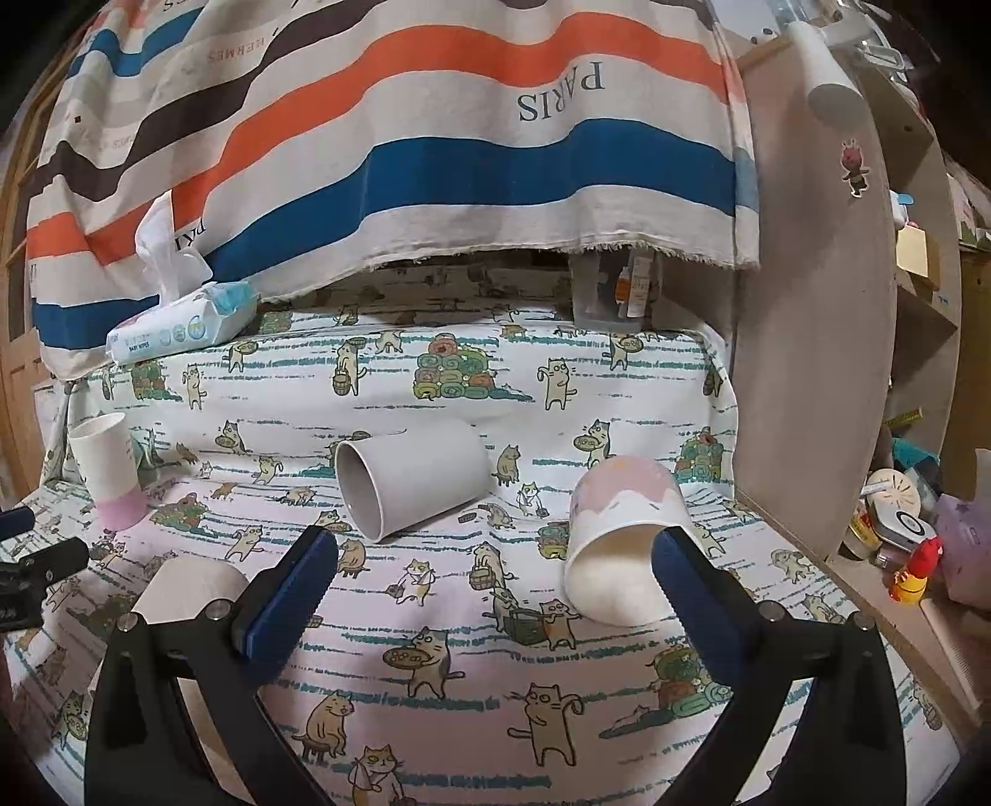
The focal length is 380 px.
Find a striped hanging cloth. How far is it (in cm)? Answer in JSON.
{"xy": [433, 124], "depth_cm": 25.2}
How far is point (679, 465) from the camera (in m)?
0.404
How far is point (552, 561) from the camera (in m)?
0.269
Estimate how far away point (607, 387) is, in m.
0.371
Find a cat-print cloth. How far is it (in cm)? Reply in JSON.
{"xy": [471, 682], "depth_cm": 16.3}
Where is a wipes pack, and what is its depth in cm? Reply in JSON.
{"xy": [180, 323], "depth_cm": 30.2}
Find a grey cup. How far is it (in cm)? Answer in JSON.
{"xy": [415, 484], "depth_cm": 27.1}
